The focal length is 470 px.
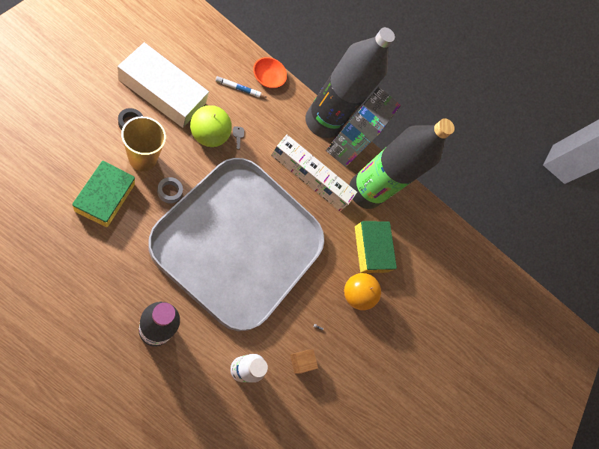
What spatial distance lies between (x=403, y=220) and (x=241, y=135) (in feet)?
1.37

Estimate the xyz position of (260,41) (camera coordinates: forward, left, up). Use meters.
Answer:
(1.964, 0.163, 0.758)

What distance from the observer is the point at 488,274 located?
1.14 metres

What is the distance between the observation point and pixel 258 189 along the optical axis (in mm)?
1007

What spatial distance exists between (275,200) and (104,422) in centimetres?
51.8

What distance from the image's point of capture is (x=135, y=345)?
84.3 cm

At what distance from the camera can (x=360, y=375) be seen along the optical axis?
96.1cm

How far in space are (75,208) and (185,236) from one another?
7.95 inches

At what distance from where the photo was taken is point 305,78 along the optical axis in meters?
1.98

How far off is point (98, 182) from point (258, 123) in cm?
36.8

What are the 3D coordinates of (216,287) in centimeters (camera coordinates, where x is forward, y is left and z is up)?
(91.7, 16.0, -12.2)

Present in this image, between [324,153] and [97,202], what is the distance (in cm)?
49.8

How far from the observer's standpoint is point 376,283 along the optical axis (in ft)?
3.15

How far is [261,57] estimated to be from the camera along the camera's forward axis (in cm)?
108.7

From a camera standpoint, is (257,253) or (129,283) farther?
(257,253)

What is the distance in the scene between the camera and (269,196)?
1.01 m

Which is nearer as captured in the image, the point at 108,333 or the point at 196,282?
the point at 108,333

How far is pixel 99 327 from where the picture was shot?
0.83 meters

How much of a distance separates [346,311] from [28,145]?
697mm

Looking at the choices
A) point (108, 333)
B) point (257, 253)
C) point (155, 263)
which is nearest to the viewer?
point (108, 333)

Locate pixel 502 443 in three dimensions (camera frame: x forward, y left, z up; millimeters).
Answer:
(1017, -434, -470)

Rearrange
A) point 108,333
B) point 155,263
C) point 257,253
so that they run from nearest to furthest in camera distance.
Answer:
point 108,333 < point 155,263 < point 257,253

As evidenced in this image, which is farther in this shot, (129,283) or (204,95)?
(204,95)
